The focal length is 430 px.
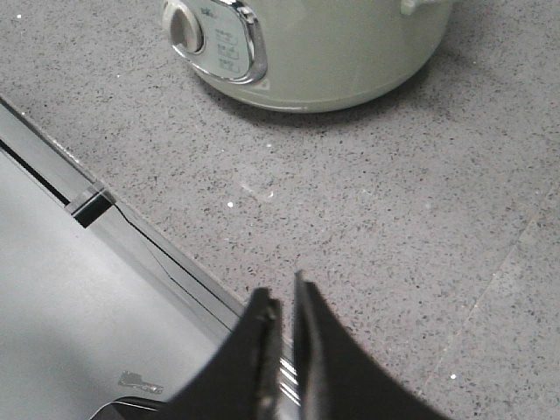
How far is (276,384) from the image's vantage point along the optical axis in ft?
0.231

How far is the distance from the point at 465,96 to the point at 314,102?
14.0 centimetres

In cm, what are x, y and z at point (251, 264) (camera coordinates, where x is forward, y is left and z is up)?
(30.2, 1.8, -4.6)

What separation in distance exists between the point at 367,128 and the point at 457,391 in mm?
204

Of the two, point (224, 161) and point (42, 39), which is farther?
point (42, 39)

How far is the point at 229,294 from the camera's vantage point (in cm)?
29.5

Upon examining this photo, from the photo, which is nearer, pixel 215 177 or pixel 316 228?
pixel 316 228

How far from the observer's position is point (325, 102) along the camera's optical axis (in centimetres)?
33.1

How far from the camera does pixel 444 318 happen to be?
0.905 feet

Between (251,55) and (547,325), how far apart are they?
25.7 cm

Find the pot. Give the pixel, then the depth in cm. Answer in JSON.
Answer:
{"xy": [332, 52], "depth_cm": 29.4}

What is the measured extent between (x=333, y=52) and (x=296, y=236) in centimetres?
13.0

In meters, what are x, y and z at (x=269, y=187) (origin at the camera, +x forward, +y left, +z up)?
(0.335, 0.006, 0.010)

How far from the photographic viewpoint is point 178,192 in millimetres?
337

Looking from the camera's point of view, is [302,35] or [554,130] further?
[554,130]

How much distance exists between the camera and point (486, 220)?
31.0cm

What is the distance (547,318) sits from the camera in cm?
27.3

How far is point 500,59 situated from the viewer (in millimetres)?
394
